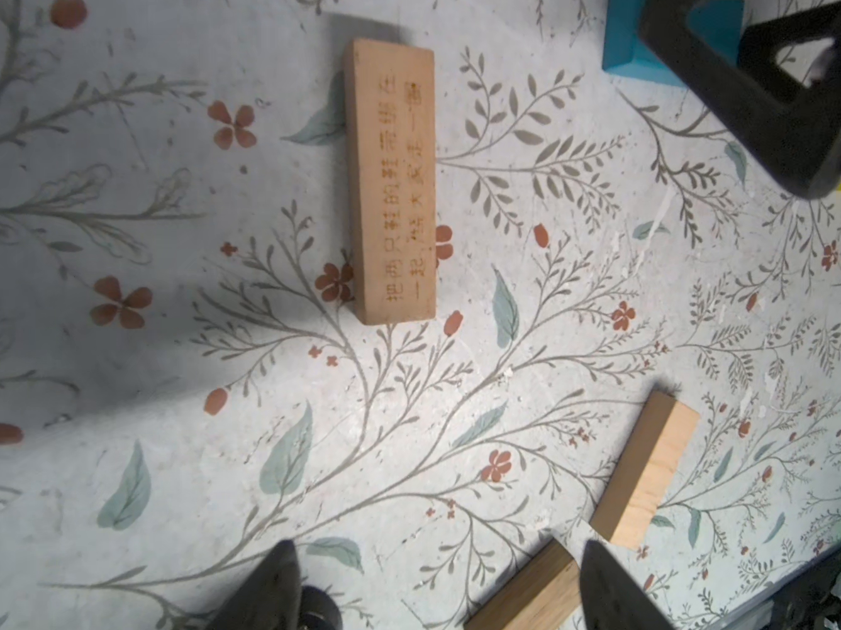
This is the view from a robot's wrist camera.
The lateral and vertical move bringing the gripper in line with the engraved tan block at [394, 182] is 1.3 cm left and 6.7 cm up.
For the fingertips to be even with the engraved tan block at [394, 182], the arm must advance 6.6 cm.
